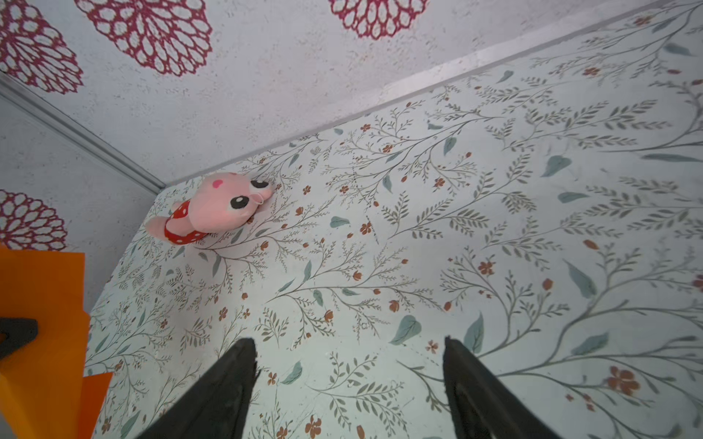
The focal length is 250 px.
How far does the pink plush toy extend at its longest? 176mm
